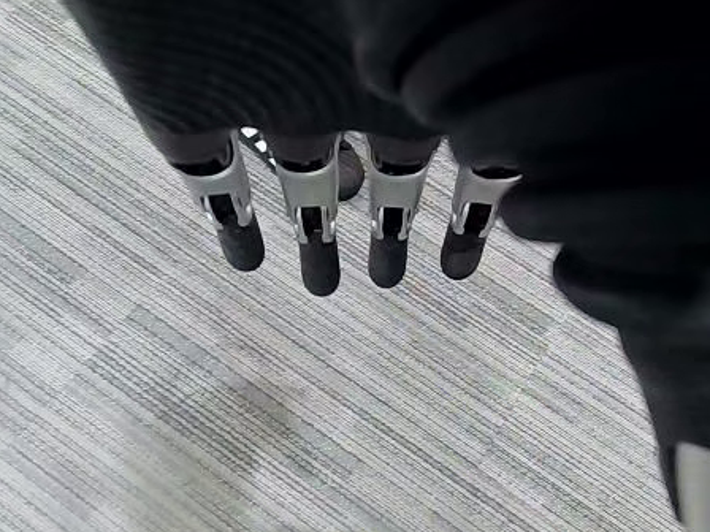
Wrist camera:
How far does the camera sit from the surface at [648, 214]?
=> 6.3 cm
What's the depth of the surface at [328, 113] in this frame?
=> 9.6 cm
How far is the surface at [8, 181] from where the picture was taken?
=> 63.7 cm
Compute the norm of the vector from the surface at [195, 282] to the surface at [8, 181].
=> 27.2 cm
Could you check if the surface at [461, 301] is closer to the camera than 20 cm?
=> Nope
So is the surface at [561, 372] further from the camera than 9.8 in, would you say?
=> Yep
